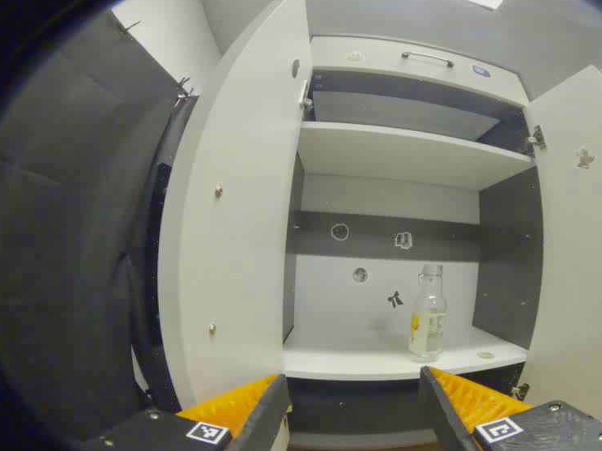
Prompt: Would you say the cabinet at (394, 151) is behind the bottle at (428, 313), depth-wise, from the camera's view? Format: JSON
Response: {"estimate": true}

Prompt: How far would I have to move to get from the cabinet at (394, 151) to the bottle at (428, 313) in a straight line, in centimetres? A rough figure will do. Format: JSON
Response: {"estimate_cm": 36}

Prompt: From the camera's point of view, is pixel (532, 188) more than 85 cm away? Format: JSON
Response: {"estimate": false}

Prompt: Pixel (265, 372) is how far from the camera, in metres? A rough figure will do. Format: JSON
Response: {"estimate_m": 0.26}

